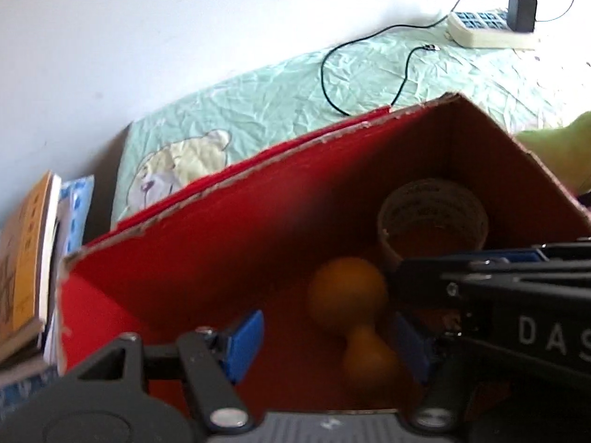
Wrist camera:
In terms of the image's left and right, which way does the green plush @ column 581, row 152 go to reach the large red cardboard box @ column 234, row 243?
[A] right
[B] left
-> [B] left
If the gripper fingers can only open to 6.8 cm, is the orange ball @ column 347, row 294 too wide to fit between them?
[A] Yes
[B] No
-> [B] No
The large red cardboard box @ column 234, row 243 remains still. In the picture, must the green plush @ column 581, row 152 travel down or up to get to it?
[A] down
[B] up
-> [A] down
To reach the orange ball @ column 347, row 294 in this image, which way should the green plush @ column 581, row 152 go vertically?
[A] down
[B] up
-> [A] down
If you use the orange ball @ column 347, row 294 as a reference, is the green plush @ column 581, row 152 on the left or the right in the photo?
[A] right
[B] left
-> [A] right
